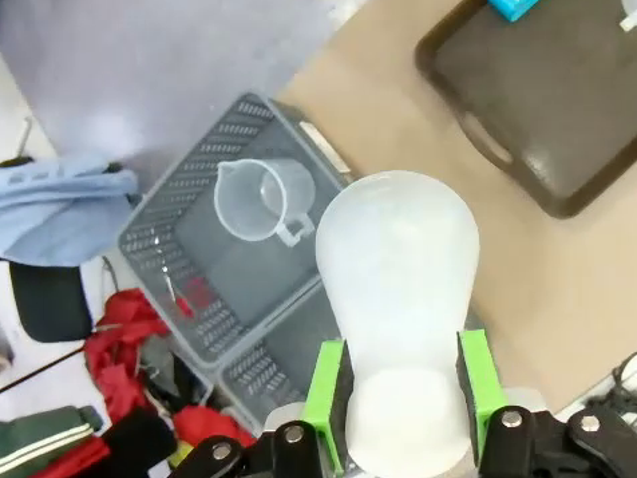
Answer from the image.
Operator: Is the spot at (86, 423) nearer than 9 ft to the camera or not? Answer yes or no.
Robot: yes
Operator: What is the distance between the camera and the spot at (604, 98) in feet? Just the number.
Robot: 1.7
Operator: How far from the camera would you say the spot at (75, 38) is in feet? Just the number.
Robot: 6.1
